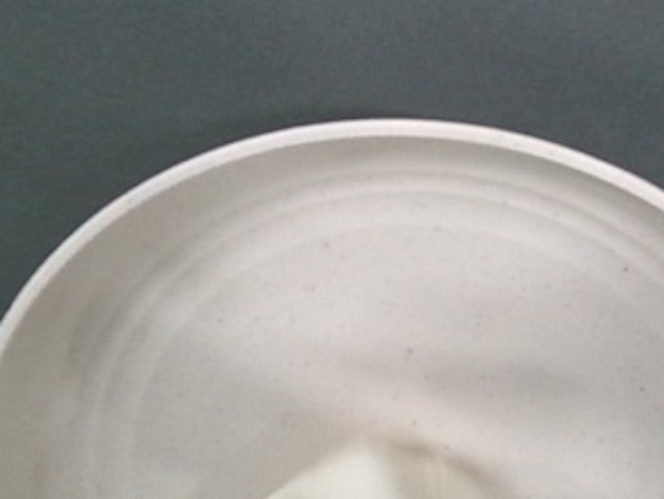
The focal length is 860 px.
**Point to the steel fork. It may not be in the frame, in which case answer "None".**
None

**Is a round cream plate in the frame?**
yes

